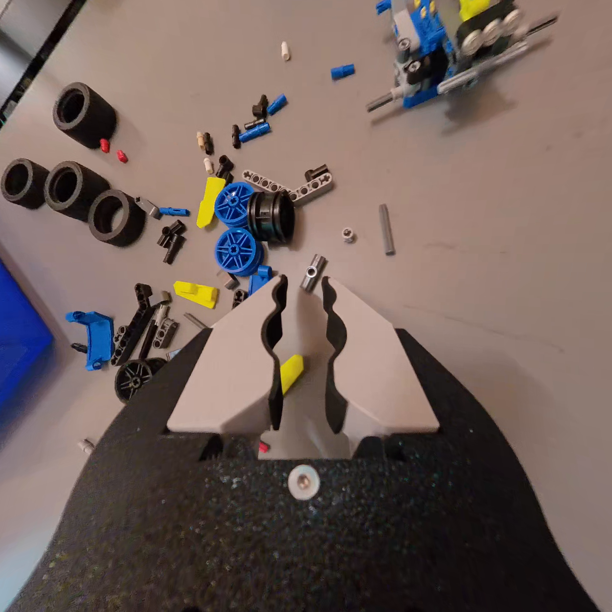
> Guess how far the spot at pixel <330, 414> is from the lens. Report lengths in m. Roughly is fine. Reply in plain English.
In camera coordinates, the spot at pixel <330, 414> has a depth of 0.08 m.
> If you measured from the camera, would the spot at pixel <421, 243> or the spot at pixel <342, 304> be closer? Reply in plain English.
Between the spot at pixel <421, 243> and the spot at pixel <342, 304>, the one more in the foreground is the spot at pixel <342, 304>.
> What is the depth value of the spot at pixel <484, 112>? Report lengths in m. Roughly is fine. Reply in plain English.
The distance from the camera to the spot at pixel <484, 112> comes out to 0.15 m.
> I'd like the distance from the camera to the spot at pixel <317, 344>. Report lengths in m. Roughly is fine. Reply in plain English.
The distance between the lens and the spot at pixel <317, 344> is 0.17 m.
